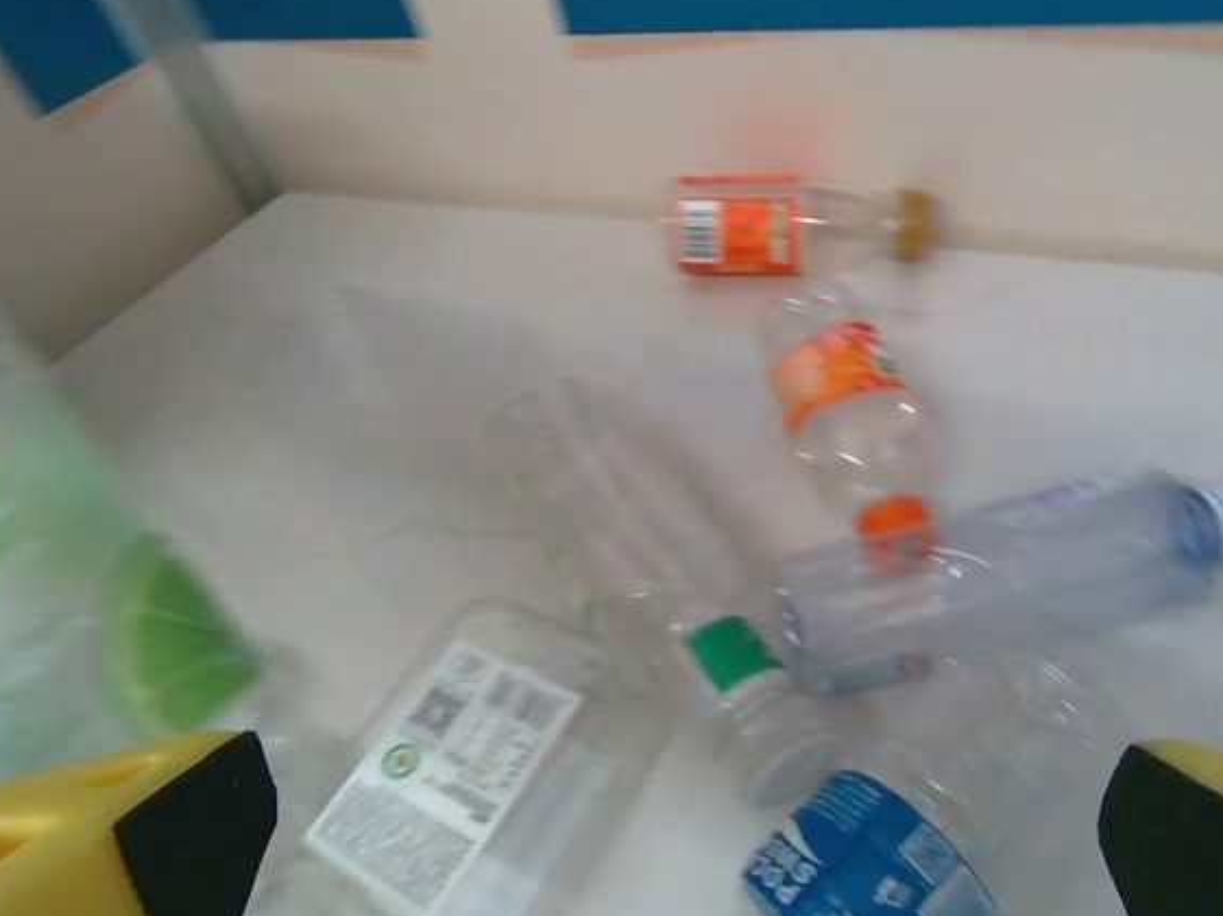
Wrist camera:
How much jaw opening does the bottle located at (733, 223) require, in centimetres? around 5.6cm
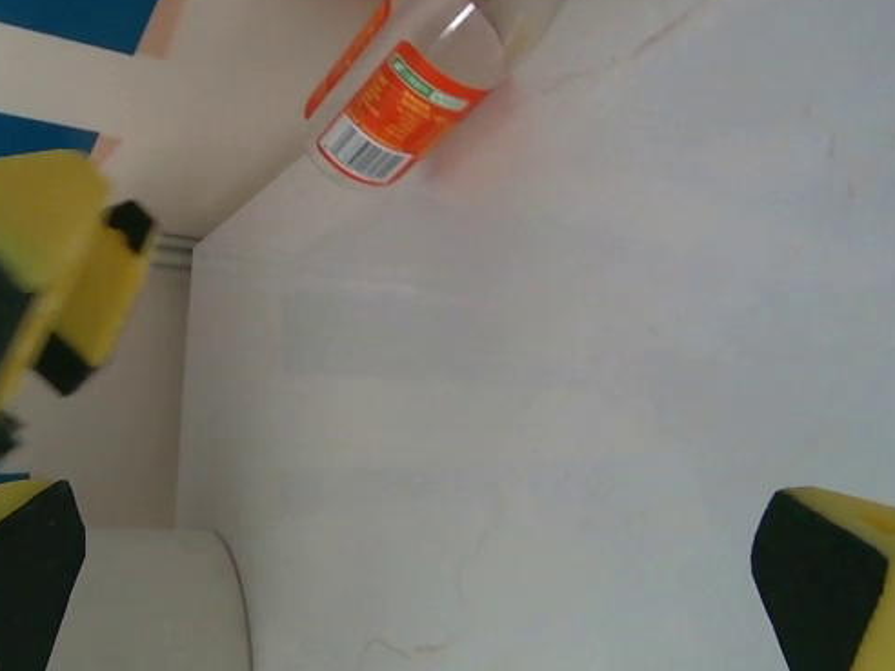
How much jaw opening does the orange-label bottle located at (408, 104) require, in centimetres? around 3.9cm
